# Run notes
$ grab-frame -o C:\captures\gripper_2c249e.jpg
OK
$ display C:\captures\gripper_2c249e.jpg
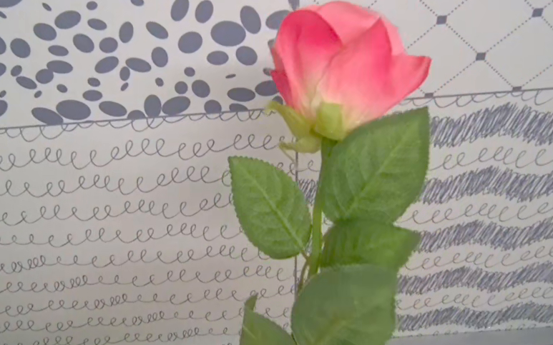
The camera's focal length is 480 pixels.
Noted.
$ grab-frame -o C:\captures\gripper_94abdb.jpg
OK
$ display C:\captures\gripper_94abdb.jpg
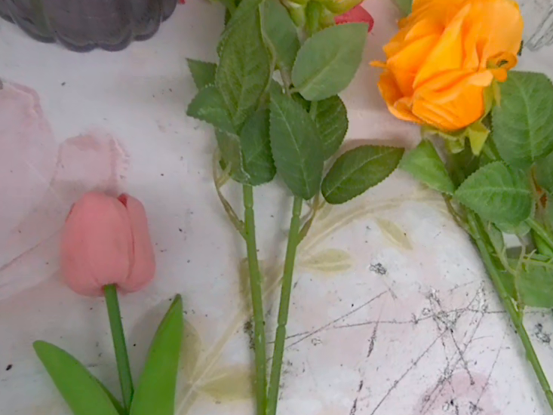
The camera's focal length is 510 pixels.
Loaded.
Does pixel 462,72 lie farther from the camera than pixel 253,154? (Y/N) N
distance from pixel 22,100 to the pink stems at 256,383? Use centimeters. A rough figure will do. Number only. 17
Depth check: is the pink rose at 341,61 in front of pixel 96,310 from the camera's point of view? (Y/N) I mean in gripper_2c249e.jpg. Y
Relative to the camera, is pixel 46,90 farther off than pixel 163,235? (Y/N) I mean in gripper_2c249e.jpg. N
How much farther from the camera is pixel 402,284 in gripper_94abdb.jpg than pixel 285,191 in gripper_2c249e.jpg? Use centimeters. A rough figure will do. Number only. 5
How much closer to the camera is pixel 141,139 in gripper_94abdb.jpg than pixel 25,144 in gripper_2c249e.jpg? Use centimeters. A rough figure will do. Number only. 9
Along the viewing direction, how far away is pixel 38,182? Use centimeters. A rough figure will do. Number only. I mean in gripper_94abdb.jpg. 28
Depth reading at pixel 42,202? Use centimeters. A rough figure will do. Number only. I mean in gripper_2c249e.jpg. 41
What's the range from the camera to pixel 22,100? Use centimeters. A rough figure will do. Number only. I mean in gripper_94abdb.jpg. 29
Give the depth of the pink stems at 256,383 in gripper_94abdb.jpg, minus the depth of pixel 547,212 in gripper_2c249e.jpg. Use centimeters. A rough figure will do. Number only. -22
